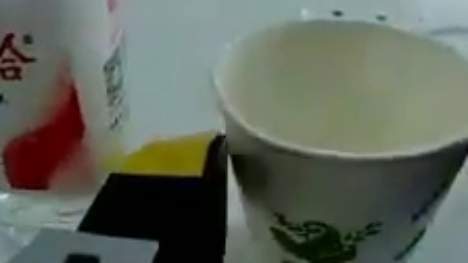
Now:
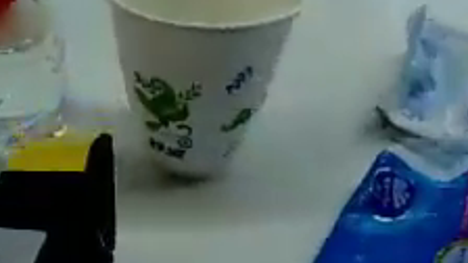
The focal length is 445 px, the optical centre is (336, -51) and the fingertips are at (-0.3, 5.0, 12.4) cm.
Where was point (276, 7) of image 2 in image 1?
[462, 108]
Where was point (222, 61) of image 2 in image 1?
[413, 191]
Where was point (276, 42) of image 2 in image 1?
[466, 148]
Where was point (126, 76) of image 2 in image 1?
[252, 206]
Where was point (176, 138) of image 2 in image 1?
out of view
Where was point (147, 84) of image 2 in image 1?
[296, 227]
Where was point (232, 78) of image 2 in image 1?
[420, 205]
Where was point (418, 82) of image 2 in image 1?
out of view
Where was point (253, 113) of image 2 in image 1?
[427, 229]
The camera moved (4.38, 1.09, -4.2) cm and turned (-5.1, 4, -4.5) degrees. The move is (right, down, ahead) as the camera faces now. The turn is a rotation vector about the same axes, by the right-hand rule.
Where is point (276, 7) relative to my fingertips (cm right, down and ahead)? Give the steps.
Match in image 1: (462, 108)
Lens distortion: noticeable, but triangulation still works here
Corrected for the turn = (462, 108) rotated by (5.1, -4, 4.5) degrees = (415, 70)
Shift in x = 415 − 276 = 139 px
Pixels from centre = 415 − 336 = 79 px
Depth = (focal length × move right − pixels from centre × move ahead) ÷ shift = (445 × 4.38 − 79 × (-4.2)) ÷ 139 = (1949.1 − (-331.8)) ÷ 139 = 2280.9 ÷ 139 = 16.4 cm
Right of the camera = (x − centre x) × depth ÷ focal length = (276 − 336) × 16.4 ÷ 445 = -2.2 cm
Down from the camera = (y − centre y) × depth ÷ focal length = (7 − (-51)) × 16.4 ÷ 445 = 2.1 cm
Offset = (right, down, depth) − fingertips = (-2.2, 2.1, 16.4) − (-0.3, 5.0, 12.4) = (-1.9, -2.9, 4.0) cm
Between the fingers? no
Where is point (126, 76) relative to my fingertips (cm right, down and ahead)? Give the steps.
Match in image 1: (252, 206)
Lens distortion: too large to triangulate
Estimated depth ≈ 14.5 cm
Right of the camera ≈ -7.7 cm
Down from the camera ≈ 4.6 cm
Offset = (right, down, depth) − fingertips = (-7.7, 4.6, 14.5) − (-0.3, 5.0, 12.4) = (-7.4, -0.4, 2.1) cm
Between the fingers? no
